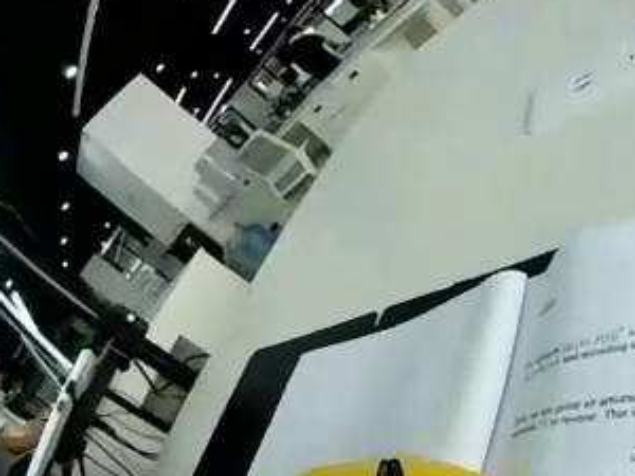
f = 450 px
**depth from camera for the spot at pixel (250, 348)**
Approx. 0.416 metres

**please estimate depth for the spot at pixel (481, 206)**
Approx. 0.231 metres

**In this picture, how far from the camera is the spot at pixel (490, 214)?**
Approx. 0.217 metres

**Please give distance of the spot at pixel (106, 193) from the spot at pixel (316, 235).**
Approx. 4.839 metres

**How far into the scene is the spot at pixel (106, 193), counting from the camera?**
Approx. 4.656 metres

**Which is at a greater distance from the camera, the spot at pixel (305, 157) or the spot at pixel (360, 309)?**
The spot at pixel (305, 157)

